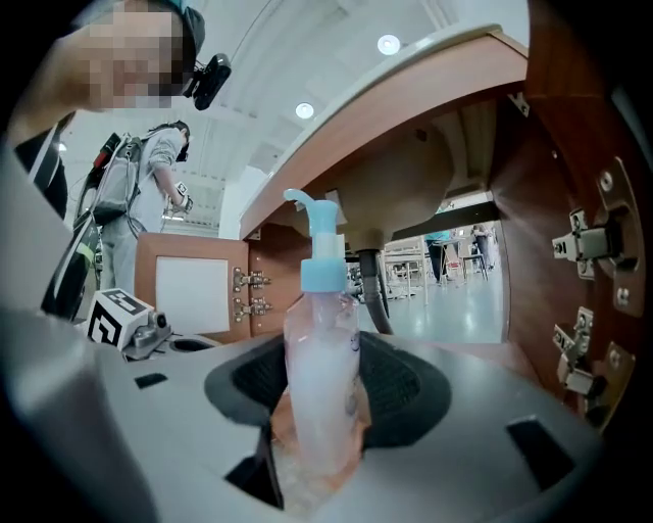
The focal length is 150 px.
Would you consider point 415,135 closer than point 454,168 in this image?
Yes

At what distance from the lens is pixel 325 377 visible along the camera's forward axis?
7.4 cm

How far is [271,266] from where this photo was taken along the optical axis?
1.470ft

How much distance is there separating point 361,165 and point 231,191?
3.645 metres

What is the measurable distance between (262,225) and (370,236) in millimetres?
212

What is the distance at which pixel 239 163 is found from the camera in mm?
2293

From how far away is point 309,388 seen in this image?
74 millimetres

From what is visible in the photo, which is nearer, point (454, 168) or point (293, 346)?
point (293, 346)

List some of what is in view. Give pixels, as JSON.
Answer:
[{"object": "clear pump bottle", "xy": [320, 346]}]

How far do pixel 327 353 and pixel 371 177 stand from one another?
217 mm

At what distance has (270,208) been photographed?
243mm

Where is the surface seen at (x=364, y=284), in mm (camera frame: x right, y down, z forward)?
(80, 54, 309)

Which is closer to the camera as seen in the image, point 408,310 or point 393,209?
point 393,209

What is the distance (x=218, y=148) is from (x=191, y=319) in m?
3.149

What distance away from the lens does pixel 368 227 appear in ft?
0.916

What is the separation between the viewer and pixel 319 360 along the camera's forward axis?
0.074 meters

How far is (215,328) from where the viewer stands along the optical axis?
1.006 ft

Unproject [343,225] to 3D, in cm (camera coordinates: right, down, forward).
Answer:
(3.2, -6.0, 27.7)
